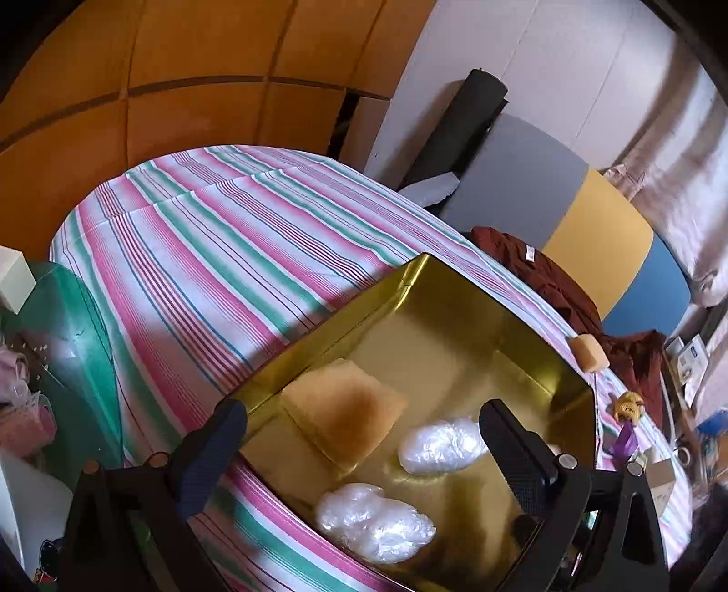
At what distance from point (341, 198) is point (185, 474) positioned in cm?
45.5

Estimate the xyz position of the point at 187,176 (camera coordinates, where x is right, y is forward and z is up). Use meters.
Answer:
(-0.294, 0.359, 0.239)

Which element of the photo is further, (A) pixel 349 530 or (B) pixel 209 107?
(B) pixel 209 107

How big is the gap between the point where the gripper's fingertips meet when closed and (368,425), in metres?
0.05

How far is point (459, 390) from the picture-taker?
0.25 meters

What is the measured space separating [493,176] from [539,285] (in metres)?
0.41

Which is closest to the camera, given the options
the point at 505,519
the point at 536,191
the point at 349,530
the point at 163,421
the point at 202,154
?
the point at 349,530

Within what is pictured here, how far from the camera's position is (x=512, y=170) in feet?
2.51

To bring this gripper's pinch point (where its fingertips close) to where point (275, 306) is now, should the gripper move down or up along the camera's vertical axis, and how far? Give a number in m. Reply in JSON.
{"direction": "up", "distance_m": 0.046}

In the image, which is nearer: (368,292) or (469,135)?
(368,292)

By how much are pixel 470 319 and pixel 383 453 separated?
0.637 ft

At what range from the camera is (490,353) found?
30.0 cm

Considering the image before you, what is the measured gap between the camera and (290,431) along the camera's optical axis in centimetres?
18.1

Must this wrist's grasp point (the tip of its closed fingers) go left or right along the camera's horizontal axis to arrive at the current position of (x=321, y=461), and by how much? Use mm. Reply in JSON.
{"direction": "left", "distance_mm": 27}

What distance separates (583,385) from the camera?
25.0 centimetres

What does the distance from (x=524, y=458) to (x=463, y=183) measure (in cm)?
100.6

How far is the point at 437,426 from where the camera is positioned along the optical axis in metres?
0.17

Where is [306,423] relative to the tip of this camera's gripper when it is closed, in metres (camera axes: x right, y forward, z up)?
(-0.034, 0.035, -0.032)

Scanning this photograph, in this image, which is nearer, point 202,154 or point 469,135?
point 202,154

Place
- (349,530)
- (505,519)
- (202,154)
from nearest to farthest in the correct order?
(349,530) < (505,519) < (202,154)

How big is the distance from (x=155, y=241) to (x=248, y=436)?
25.0cm

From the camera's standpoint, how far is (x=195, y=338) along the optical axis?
200 millimetres

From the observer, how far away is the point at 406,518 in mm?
124

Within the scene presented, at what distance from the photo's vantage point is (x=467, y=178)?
0.85 metres

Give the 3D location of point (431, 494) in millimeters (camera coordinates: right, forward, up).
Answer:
(53, 177, -133)

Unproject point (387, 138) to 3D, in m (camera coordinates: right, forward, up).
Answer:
(0.130, 1.169, 0.887)

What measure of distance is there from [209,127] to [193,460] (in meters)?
0.72
